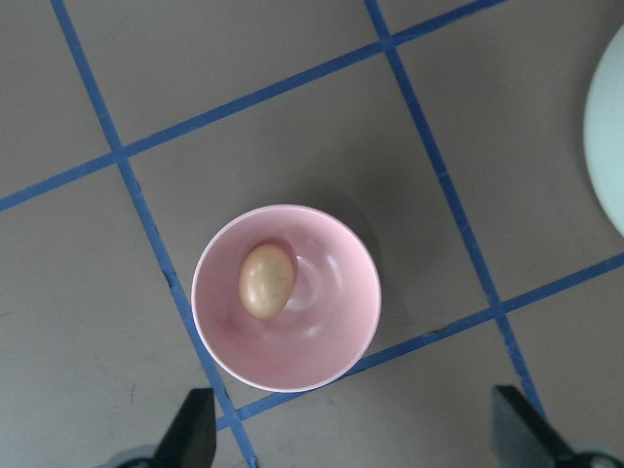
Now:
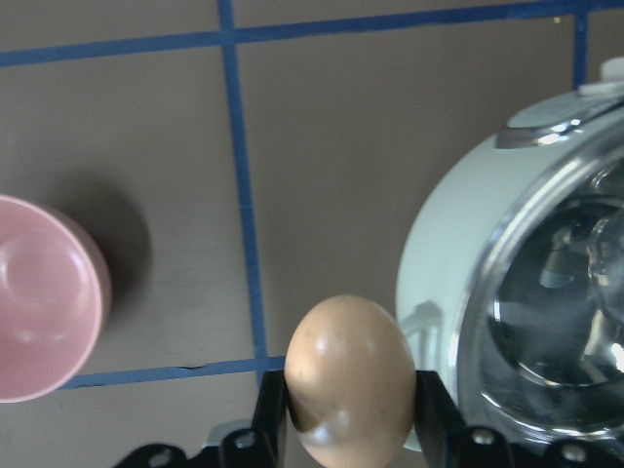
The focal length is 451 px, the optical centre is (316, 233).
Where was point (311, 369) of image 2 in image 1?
moved
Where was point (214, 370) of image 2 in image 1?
[457, 328]
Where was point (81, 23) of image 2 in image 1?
[270, 73]
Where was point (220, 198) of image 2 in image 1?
[419, 174]
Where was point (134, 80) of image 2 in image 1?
[323, 102]
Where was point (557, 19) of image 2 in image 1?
out of view
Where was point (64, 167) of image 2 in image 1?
[285, 190]
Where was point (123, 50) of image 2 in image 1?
[308, 82]
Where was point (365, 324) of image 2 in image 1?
out of view
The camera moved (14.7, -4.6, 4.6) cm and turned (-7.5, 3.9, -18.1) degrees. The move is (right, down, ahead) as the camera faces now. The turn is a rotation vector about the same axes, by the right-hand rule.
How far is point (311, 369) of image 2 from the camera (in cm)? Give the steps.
Match in image 1: it moved, so can't triangulate
Depth by eye ≈ 14.2 cm
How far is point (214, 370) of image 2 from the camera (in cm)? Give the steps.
Match in image 1: (457, 328)
Lens distortion: small
Corrected for the turn = (457, 328) rotated by (7.5, -3.9, 18.1) degrees = (396, 300)
Parallax in x = 396 - 214 = 182 px
Pixels from centre = 396 - 316 = 80 px
Depth = (focal length * move right - pixels from centre * move ahead) / parallax = (451 * 14.7 - 80 * 4.6) / 182 = (6629.7 - 368) / 182 = 6261.7 / 182 = 34.4 cm
